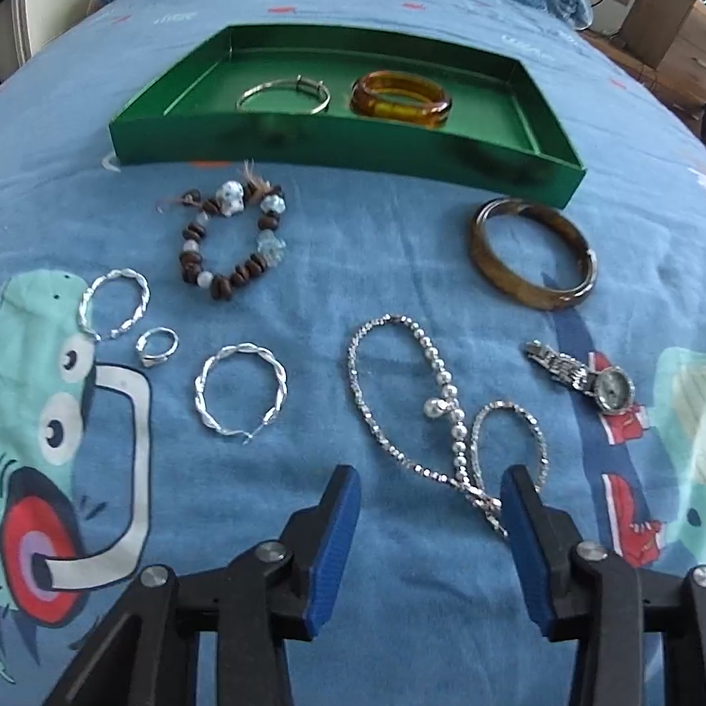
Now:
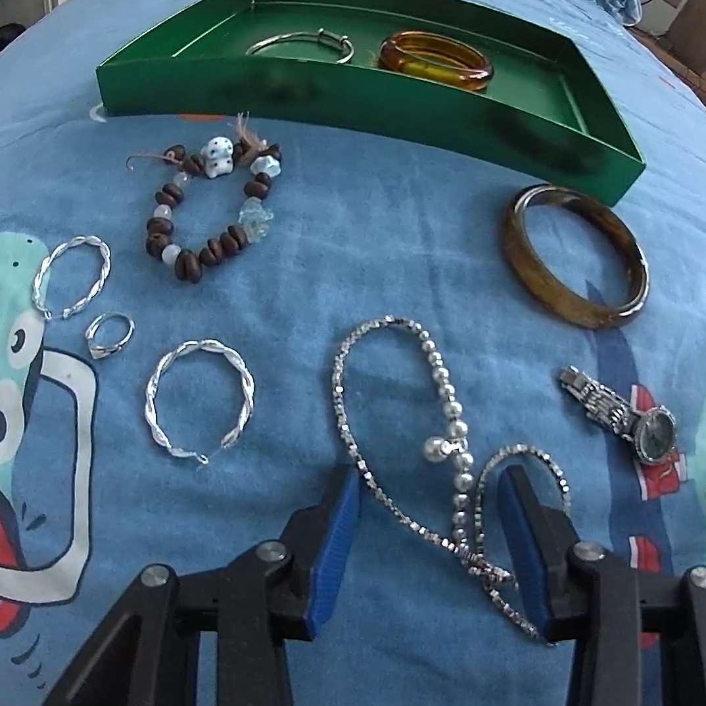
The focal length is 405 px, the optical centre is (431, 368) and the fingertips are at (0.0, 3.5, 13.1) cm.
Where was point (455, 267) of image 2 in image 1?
[433, 272]
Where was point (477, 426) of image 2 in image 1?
[464, 390]
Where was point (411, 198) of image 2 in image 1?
[394, 221]
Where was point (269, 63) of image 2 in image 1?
[262, 116]
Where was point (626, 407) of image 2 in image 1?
[583, 369]
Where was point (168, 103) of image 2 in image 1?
[177, 152]
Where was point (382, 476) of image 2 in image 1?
[394, 433]
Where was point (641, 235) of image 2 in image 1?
[590, 230]
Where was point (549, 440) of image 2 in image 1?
[522, 397]
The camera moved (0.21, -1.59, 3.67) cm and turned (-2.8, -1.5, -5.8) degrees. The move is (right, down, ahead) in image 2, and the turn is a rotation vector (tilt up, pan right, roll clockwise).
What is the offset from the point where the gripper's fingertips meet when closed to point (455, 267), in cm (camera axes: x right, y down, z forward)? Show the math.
In image 1: (433, 272)
Lens distortion: small
Without the rotation = (433, 272) rotated by (2.8, 1.5, 5.8) degrees = (455, 252)
Shift in y = 252 − 267 = -15 px
Pixels from centre = 252 − 368 = -116 px
Depth = (focal length × move down − pixels from centre × move ahead) / shift = (405 × (-1.59) − (-116) × 3.67) / (-15) = (-643.95 − (-425.72)) / (-15) = -218.23 / (-15) = 14.5 cm
Right of the camera = (x − centre x) × depth / focal length = (455 − 431) × 14.5 / 405 = 0.9 cm
Down from the camera = (y − centre y) × depth / focal length = (267 − 368) × 14.5 / 405 = -3.6 cm
From the fingertips = (right, down, depth) − fingertips = (0.9, -3.6, 14.5) − (0.0, 3.5, 13.1) = (0.9, -7.1, 1.4) cm
Between the fingers? no
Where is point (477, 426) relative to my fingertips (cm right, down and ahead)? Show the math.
In image 1: (464, 390)
Lens distortion: small
Without the rotation = (464, 390) rotated by (2.8, 1.5, 5.8) degrees = (473, 374)
Shift in y = 374 − 426 = -52 px
Pixels from centre = 374 − 368 = 6 px
Depth = (focal length × move down − pixels from centre × move ahead) / shift = (405 × (-1.59) − 6 × 3.67) / (-52) = (-643.95 − 22.02) / (-52) = -665.97 / (-52) = 12.8 cm
Right of the camera = (x − centre x) × depth / focal length = (477 − 431) × 12.8 / 405 = 1.5 cm
Down from the camera = (y − centre y) × depth / focal length = (426 − 368) × 12.8 / 405 = 1.8 cm
From the fingertips = (right, down, depth) − fingertips = (1.5, 1.8, 12.8) − (0.0, 3.5, 13.1) = (1.5, -1.7, -0.3) cm
Between the fingers? maybe
